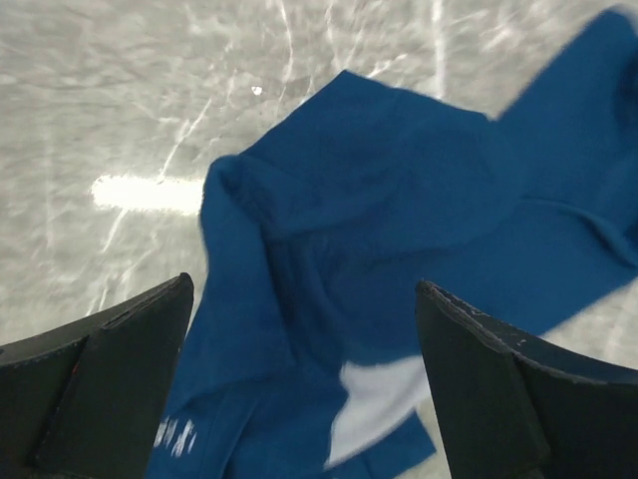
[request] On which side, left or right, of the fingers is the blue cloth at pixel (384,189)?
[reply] right
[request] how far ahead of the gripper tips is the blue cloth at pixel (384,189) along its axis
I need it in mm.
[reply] 137
